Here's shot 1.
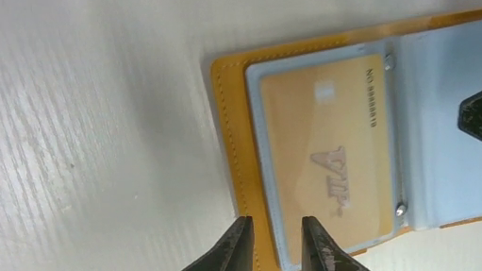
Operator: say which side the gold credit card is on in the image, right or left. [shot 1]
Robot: right
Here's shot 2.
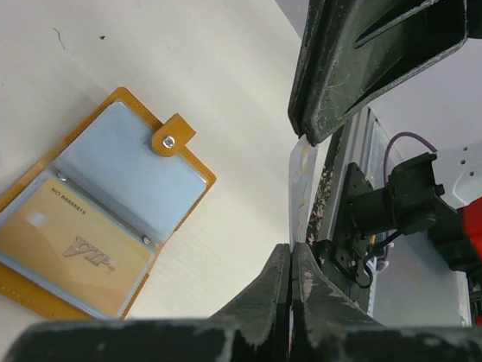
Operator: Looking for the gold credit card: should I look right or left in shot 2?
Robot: left
